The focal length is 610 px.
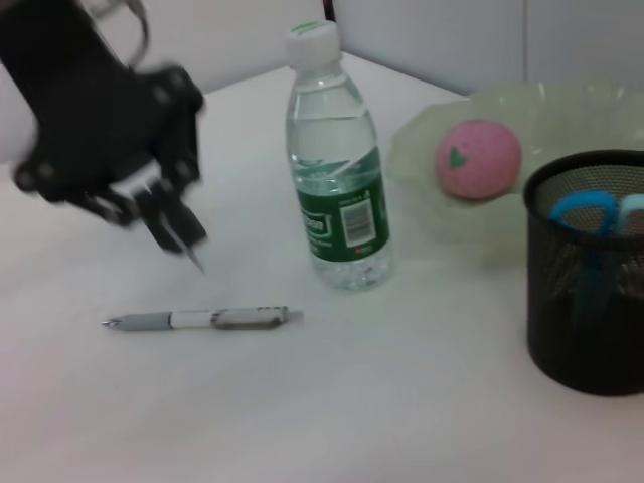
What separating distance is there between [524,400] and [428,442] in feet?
0.19

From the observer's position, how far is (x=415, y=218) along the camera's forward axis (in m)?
0.50

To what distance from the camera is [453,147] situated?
1.590 ft

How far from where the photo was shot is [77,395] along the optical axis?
0.40m

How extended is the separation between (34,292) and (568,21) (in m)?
0.51

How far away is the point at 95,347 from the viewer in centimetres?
43.8

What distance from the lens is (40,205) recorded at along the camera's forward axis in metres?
0.65

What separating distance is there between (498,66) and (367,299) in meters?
0.34

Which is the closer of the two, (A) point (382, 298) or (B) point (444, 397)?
(B) point (444, 397)

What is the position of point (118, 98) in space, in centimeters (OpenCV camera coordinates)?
(-11.6, -8.0, 33.7)

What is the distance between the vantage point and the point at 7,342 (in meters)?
0.46

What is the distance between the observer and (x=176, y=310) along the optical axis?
458mm

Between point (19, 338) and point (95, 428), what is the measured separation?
0.441 ft

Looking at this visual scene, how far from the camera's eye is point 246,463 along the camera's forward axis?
33.2 cm

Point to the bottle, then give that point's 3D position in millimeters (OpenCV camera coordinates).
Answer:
(336, 167), at (5, -47, 378)

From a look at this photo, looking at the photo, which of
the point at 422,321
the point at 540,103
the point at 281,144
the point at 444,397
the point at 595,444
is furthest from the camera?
the point at 281,144

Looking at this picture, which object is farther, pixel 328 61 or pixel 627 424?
pixel 328 61

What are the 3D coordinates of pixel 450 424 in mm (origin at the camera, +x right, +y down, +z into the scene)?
(65, 97, 329)

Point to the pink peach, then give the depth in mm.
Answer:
(478, 159), 473 mm

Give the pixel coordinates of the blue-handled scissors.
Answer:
(594, 215)
